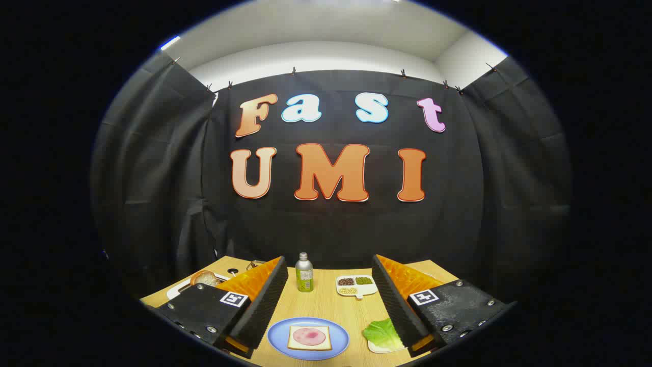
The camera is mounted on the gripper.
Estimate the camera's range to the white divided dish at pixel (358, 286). The depth is 21.6 inches.
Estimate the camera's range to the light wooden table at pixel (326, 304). The depth is 17.6 inches.
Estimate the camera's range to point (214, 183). The depth is 35.0 inches.
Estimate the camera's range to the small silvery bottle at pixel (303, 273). The depth is 19.9 inches.
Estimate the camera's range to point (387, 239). The depth is 31.3 inches.
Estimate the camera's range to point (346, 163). The depth is 31.3 inches.
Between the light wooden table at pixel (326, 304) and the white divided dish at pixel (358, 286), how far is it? Roughly 6.3 inches in a straight line.
